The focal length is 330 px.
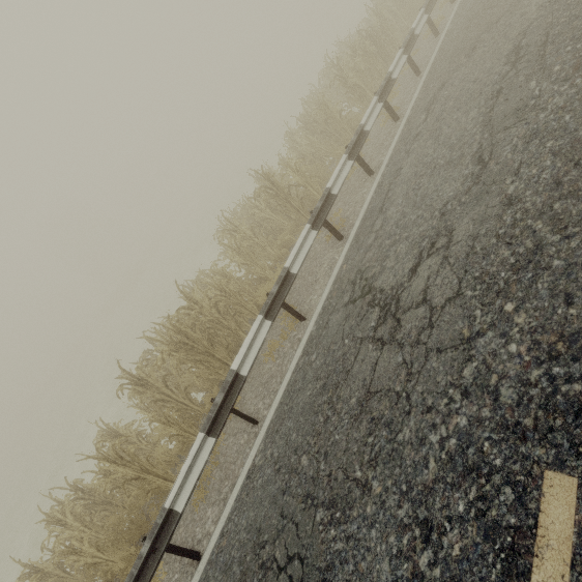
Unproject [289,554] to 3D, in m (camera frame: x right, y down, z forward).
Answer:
(-0.02, 2.68, 3.24)

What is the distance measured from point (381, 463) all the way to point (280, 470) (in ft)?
5.08

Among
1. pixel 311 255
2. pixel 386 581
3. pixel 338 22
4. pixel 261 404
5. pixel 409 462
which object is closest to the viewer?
pixel 386 581

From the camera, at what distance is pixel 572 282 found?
9.26 feet

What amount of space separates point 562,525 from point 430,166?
5.21m

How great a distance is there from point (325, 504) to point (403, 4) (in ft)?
56.6

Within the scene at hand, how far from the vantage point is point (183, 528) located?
5193 mm

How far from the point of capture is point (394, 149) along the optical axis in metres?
7.46

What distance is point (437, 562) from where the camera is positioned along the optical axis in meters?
2.31

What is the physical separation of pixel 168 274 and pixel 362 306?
30.1m

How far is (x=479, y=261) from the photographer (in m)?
3.68

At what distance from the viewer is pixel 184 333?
20.4 ft

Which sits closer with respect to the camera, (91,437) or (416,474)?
(416,474)

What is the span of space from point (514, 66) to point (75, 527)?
11445 millimetres

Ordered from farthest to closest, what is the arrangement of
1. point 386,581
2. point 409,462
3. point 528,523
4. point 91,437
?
point 91,437
point 409,462
point 386,581
point 528,523

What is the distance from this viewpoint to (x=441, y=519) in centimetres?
245

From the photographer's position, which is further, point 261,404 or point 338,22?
point 338,22

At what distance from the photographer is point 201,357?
252 inches

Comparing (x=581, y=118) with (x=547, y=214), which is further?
(x=581, y=118)

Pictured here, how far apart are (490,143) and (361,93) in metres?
7.61

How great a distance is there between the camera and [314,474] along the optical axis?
143 inches
